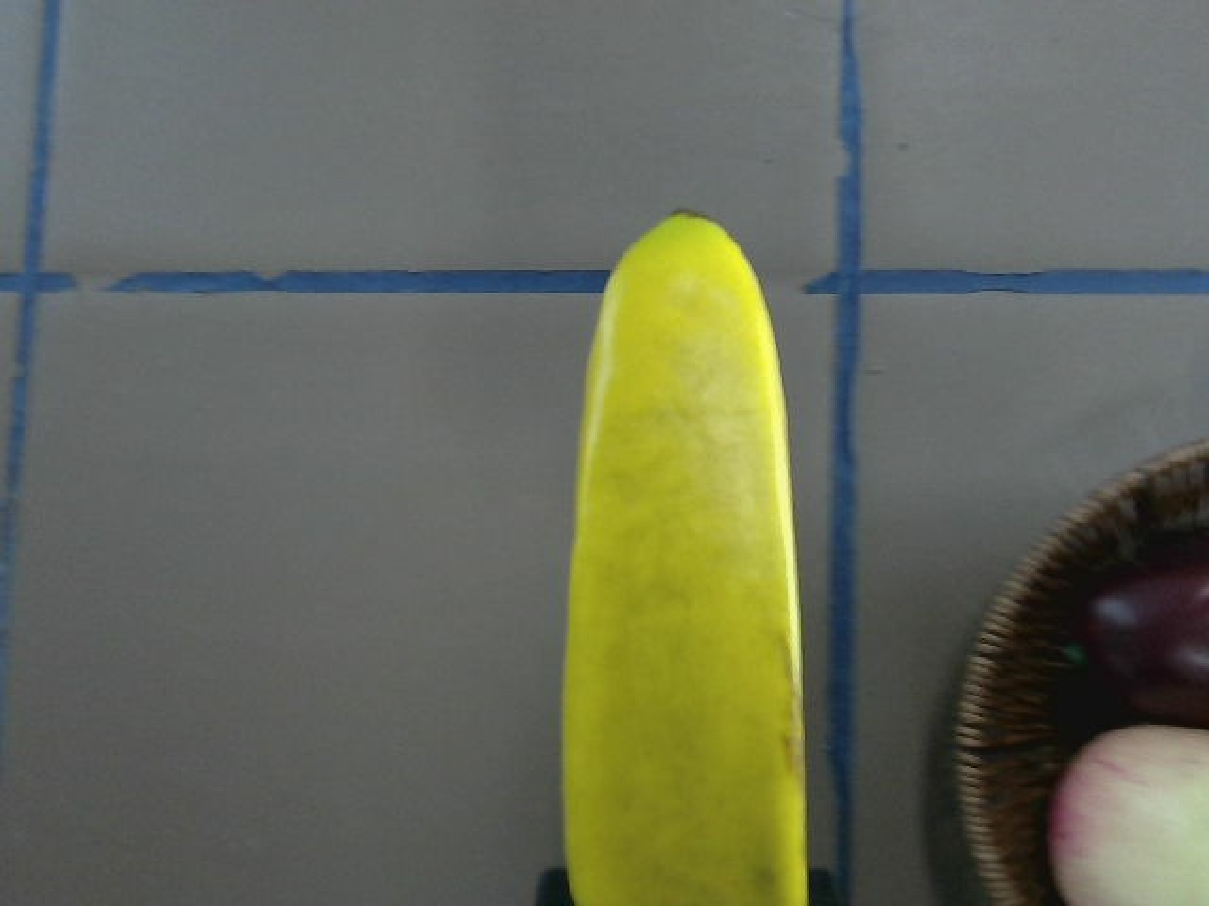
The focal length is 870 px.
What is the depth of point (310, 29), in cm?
42.2
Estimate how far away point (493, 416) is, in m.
0.389
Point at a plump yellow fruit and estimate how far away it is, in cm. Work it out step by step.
Location: (682, 687)
Edges: (573, 562), (794, 558)
Size in pixels = √((794 - 573)² + (562 - 558)²) = 221 px
Real size ≈ 3.3 cm
Depth = focal length × real size / size in pixels = 870 × 3.3 / 221 = 13.0 cm
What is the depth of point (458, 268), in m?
0.398
